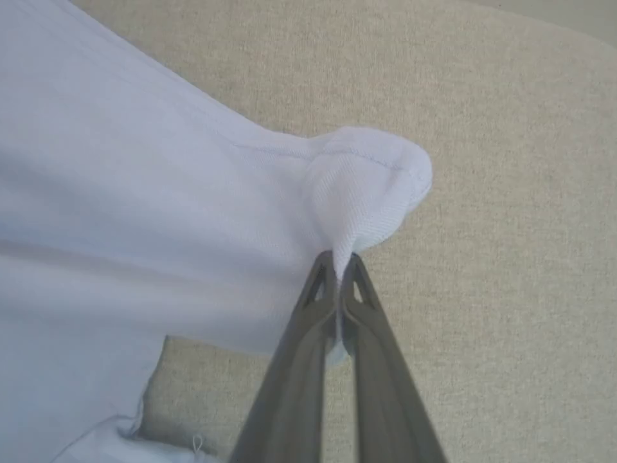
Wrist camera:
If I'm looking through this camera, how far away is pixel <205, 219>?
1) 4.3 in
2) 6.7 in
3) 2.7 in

2

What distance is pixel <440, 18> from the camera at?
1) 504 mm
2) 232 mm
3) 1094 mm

2

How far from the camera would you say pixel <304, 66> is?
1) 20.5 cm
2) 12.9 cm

1

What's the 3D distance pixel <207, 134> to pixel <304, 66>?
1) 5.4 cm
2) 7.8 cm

2

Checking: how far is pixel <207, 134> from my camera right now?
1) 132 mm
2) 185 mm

2

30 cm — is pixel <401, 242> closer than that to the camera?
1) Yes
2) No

1

